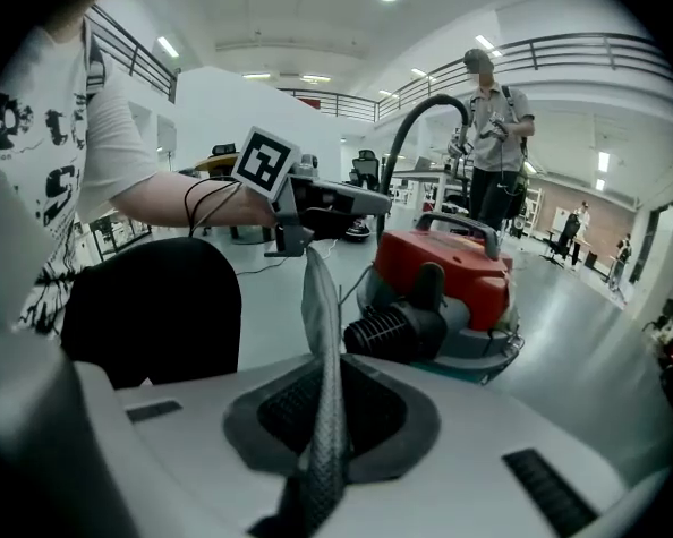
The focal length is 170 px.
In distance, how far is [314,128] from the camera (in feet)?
11.17

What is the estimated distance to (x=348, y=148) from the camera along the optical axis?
19.701 ft

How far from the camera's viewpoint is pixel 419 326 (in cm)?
16.4

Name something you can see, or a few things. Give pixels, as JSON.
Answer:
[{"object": "person", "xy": [490, 129]}, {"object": "grey woven dust bag", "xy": [326, 355]}]

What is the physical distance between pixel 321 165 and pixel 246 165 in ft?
14.83

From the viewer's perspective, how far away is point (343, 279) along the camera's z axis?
1018mm

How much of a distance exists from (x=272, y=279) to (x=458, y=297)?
981mm

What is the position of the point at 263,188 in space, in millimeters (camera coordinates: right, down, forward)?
(-82, -91, 173)

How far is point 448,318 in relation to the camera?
0.556 feet

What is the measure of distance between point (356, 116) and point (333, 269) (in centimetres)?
672.7

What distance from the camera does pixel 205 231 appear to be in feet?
6.04

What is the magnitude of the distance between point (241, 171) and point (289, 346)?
0.60 meters

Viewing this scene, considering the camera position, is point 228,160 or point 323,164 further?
point 323,164

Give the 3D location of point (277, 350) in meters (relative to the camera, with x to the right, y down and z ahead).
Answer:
(-0.220, 0.302, 0.577)

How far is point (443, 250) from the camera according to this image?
0.21 metres

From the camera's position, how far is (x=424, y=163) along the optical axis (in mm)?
2092

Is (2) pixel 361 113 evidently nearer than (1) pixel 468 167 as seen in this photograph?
No

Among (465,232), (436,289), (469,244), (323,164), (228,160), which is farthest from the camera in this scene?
(323,164)
